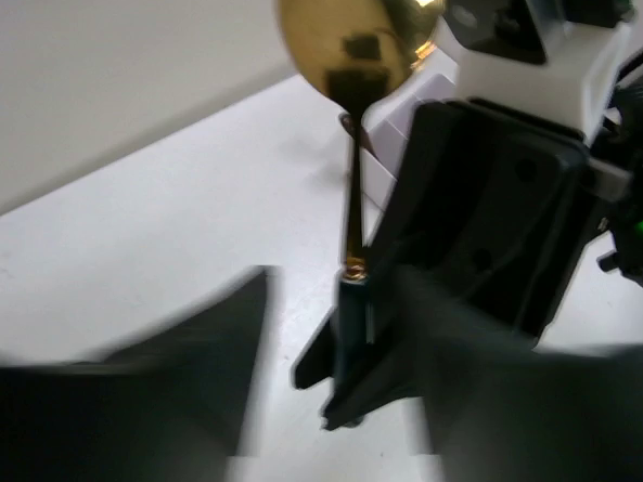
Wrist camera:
**How far ahead of your fingertips is the spoon bowl at <358, 27>, counting only the way the gripper faces, in millimetres? Digits only.**
38

**Is the spoon bowl at <358, 27> on the gripper's line, within 40 millimeters?**
no

